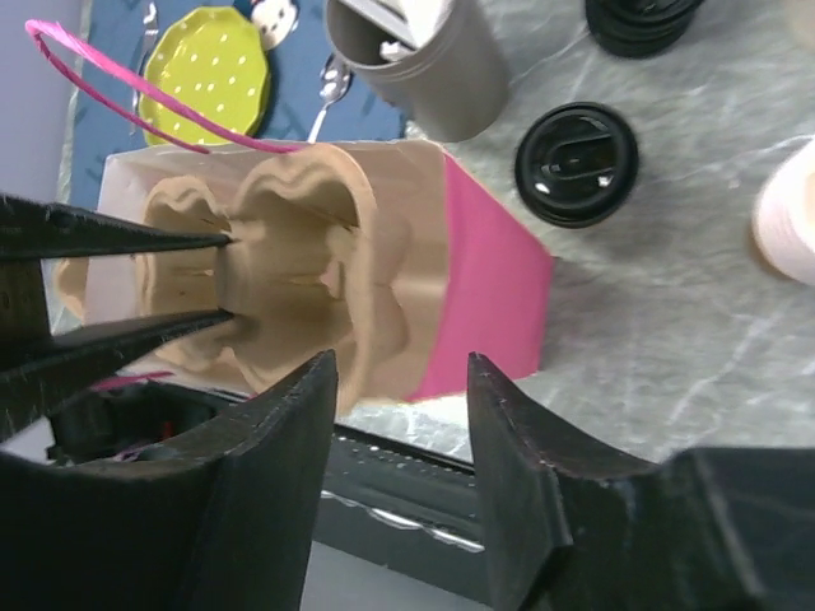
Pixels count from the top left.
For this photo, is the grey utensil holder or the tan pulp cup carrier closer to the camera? the tan pulp cup carrier
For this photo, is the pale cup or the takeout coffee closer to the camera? the pale cup
